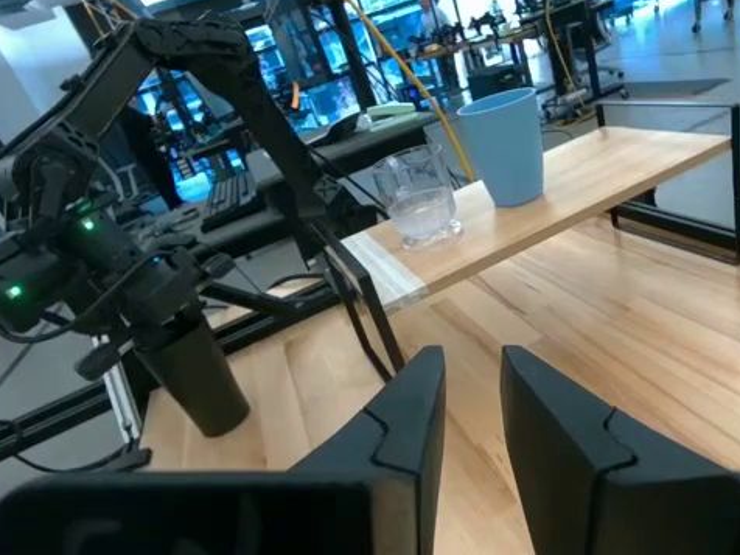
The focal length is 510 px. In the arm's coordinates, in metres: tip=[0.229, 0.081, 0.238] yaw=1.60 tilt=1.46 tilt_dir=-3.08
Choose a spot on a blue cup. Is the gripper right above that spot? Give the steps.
Blue cup: pixel (499, 120)
Spot straight below the gripper: below the image
Offset right in the image ≈ 0.047 m
Offset up in the image ≈ 0.402 m
Image right, in the arm's axes = (cos(yaw), sin(yaw)) = (cos(1.60), sin(1.60)) = (-0.029, 1.000)
Image up, in the arm's axes = (-sin(yaw), cos(yaw)) = (-1.000, -0.029)
Move = offset right × image right + offset up × image up = 0.047 × (-0.029, 1.000) + 0.402 × (-1.000, -0.029) = (-0.403, 0.035) m
Goal = tip + move = (0.229, 0.081) + (-0.403, 0.035) = (-0.174, 0.116) m
Length of the move = √((-0.403)² + 0.035²) = 0.405 m
Lined up (within 0.02 m)? 0.405 ≥ 0.02, so no
